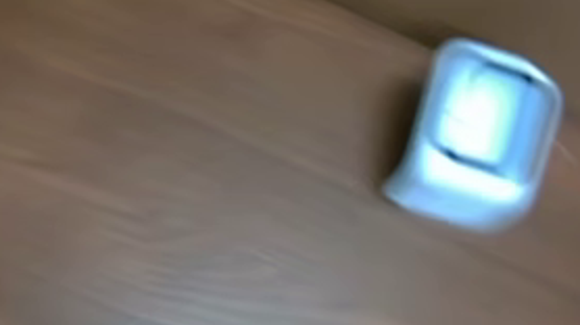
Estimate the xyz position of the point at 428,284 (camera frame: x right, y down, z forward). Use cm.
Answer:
(10.9, 10.0, 58.8)

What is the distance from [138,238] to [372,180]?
0.207 metres

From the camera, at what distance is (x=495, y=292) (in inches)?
23.87

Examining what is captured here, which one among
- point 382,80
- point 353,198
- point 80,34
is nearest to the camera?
point 80,34

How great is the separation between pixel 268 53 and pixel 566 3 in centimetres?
23.6

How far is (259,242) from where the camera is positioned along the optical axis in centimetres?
54.9

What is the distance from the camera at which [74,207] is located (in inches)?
19.91

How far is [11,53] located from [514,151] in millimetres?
408

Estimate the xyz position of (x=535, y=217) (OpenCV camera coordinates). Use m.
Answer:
(0.207, 0.048, 0.644)

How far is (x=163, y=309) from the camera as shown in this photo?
0.506 m

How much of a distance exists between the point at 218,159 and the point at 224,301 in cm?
11.6

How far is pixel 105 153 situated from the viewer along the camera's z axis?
52.8 centimetres

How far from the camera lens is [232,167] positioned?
1.842 ft

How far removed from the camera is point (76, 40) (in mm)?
550

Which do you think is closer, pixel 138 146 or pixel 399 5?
pixel 138 146

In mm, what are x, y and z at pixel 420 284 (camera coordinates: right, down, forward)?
(102, 100, 585)

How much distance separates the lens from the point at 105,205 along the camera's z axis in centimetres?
51.5

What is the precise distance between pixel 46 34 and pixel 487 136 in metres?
0.363

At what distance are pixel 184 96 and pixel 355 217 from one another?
0.572ft

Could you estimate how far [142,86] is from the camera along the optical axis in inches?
21.95

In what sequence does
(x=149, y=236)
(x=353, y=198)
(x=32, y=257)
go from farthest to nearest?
(x=353, y=198) → (x=149, y=236) → (x=32, y=257)

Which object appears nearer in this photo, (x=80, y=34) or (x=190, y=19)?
(x=80, y=34)

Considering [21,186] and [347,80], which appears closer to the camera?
[21,186]
